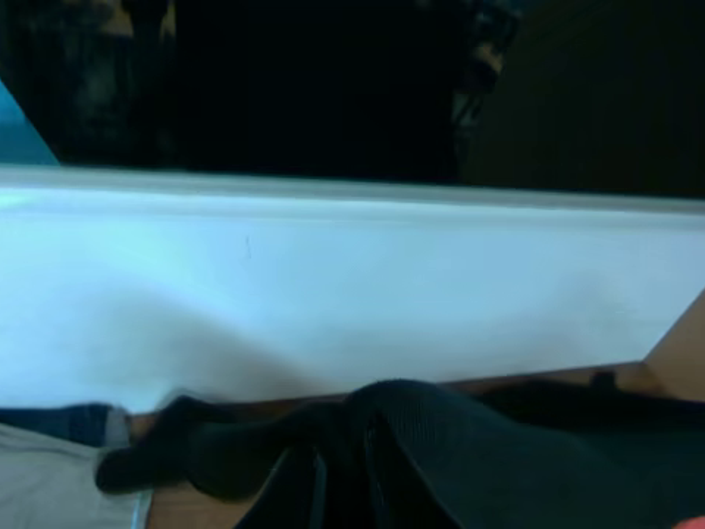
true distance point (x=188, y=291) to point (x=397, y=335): 0.323 metres
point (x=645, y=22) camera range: 0.708 metres
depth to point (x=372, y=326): 0.698 metres
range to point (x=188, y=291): 0.558 metres
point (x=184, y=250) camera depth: 0.522 metres
